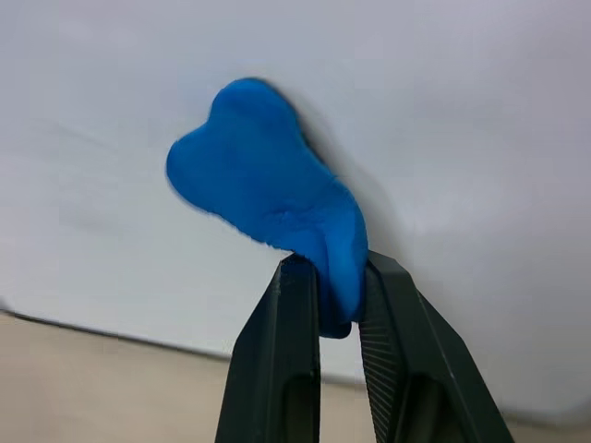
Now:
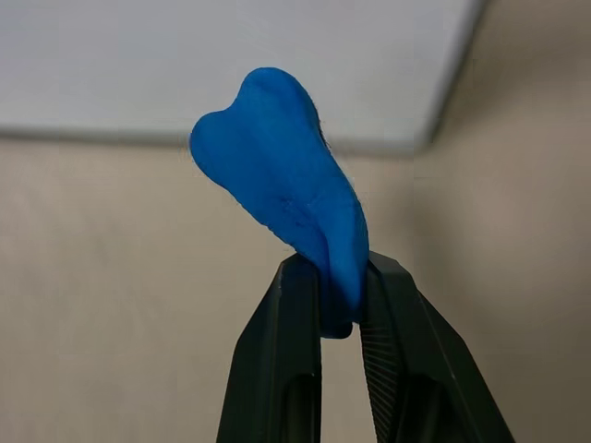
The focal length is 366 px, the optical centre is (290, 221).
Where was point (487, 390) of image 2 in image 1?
on the gripper
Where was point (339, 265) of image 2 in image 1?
moved
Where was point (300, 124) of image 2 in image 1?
moved
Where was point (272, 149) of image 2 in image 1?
moved
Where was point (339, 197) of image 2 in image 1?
moved
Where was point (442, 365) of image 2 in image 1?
on the gripper
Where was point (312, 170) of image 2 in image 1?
moved
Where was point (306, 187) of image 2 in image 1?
moved
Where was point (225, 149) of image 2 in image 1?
moved
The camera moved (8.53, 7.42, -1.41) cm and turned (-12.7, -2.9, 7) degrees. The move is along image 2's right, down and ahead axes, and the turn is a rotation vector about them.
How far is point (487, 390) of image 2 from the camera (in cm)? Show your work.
In image 1: it moves with the camera, so can't triangulate
Depth ≈ 6.0 cm
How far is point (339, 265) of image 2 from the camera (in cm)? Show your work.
In image 1: it moved, so can't triangulate
Depth ≈ 8.2 cm
